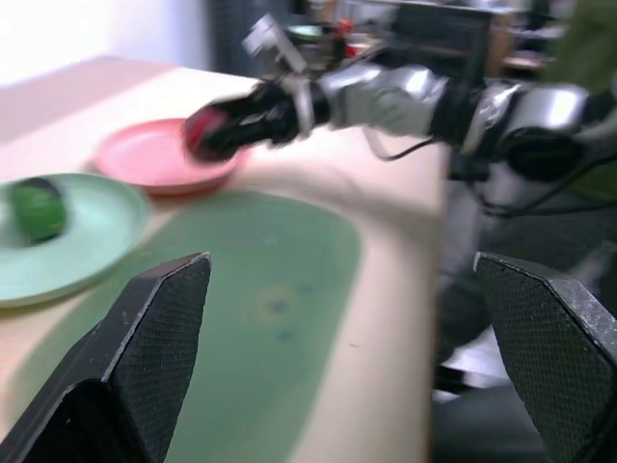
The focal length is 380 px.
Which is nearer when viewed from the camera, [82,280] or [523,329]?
[523,329]

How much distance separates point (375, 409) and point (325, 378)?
4.1cm

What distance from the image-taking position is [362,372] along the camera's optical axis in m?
0.284

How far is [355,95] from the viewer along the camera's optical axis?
0.408 meters

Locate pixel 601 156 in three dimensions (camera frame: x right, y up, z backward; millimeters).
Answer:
(257, 67, -330)

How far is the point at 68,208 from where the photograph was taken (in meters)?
0.406

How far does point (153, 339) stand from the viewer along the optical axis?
68 mm

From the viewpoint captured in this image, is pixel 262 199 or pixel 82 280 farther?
pixel 262 199

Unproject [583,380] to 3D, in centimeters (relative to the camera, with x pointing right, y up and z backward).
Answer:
(4.6, -2.5, -6.3)

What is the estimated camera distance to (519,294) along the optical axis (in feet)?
0.271

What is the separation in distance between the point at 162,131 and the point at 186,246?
0.860 ft

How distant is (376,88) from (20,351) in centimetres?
38.9

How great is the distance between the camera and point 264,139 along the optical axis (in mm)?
411

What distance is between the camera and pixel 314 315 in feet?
1.059

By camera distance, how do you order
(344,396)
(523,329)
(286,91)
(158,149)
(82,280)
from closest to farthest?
(523,329) < (344,396) < (82,280) < (286,91) < (158,149)

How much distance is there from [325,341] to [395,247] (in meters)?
0.145

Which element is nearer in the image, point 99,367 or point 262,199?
point 99,367

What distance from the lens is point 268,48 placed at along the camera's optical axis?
397 mm

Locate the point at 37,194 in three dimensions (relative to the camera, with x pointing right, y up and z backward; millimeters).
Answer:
(-250, 36, -347)

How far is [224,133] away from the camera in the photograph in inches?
15.57

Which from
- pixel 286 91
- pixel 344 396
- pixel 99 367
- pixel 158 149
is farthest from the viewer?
pixel 158 149

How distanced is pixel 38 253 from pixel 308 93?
1.015ft

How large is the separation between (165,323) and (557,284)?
7.6 centimetres
